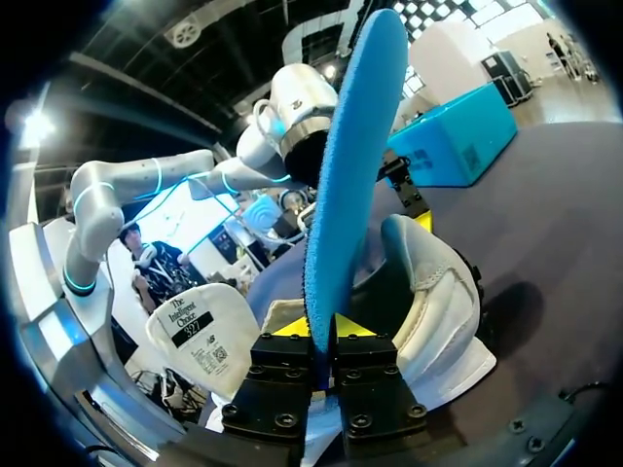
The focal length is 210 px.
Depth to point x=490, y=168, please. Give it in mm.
~287 mm

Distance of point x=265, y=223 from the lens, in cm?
~299.4 cm

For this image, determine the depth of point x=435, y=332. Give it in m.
~0.082 m

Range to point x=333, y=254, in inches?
~3.7 in

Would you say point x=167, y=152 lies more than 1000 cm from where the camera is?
No

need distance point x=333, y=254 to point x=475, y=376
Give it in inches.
~5.0 in

